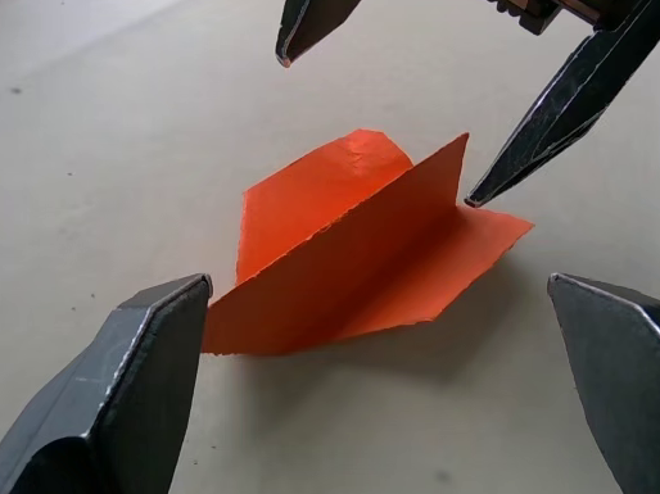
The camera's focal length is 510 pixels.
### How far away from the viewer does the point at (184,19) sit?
0.279 m

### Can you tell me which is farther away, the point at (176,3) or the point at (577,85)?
the point at (176,3)

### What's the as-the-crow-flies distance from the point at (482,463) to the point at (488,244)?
0.082 m

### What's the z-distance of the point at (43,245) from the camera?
0.175 m

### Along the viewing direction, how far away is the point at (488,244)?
0.197 m

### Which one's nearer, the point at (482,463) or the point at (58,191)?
the point at (482,463)

